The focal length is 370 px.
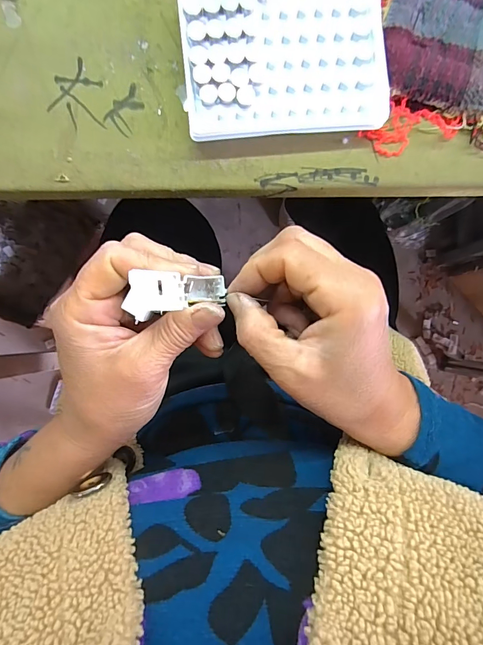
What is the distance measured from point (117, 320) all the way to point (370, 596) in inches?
6.99

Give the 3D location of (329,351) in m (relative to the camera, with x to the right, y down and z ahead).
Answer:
(0.044, 0.014, 0.179)

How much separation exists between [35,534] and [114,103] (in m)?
0.268

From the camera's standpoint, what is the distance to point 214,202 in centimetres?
102.1

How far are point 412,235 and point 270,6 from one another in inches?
32.43

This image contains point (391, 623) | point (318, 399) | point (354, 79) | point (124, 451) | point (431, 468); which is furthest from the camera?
point (124, 451)

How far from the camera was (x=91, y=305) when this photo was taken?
188 millimetres

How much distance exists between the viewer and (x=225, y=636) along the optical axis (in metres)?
0.155

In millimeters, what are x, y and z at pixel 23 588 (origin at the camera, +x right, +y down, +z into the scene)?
(-104, 127, 172)

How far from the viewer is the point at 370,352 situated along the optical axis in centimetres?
17.7

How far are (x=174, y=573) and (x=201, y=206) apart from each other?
3.213 feet

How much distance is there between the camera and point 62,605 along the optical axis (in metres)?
0.161

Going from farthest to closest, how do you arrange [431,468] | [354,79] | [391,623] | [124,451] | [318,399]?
[124,451] > [354,79] > [431,468] > [318,399] > [391,623]

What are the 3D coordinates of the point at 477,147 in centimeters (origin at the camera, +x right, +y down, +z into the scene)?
(16.6, -12.2, 26.0)

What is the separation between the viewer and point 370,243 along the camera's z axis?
551 mm

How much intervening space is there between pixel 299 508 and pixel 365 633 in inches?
2.41

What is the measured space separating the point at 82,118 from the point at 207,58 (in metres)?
0.090

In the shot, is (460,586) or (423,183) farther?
(423,183)

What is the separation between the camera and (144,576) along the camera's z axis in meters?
0.175

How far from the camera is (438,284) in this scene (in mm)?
1034

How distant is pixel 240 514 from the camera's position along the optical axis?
19.5 cm

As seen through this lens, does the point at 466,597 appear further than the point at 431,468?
No

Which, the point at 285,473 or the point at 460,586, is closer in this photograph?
the point at 460,586
